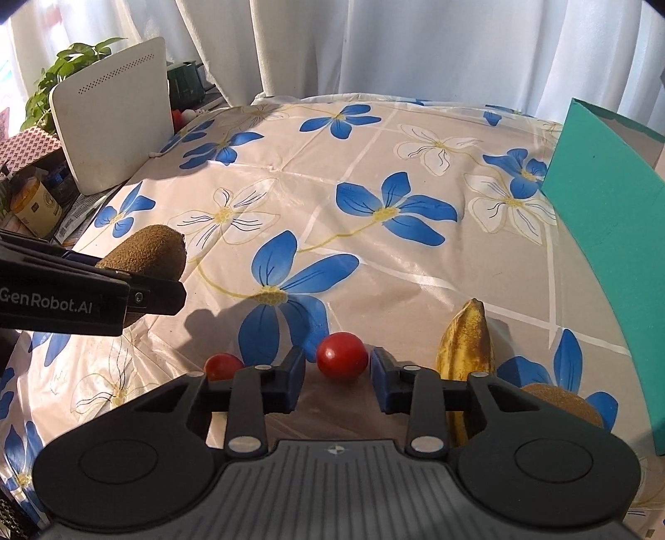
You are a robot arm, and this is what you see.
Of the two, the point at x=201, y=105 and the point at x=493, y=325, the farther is the point at x=201, y=105.
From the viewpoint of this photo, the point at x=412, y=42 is 0.369 m away.
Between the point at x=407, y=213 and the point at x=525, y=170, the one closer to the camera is the point at x=407, y=213.
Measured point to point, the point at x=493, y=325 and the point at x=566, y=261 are 0.105 m apart.
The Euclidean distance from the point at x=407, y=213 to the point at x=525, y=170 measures 0.171 m.
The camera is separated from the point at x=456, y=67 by 0.388 m.
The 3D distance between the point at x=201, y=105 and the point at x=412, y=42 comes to 0.390 m.
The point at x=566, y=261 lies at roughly 0.207 m from the camera.
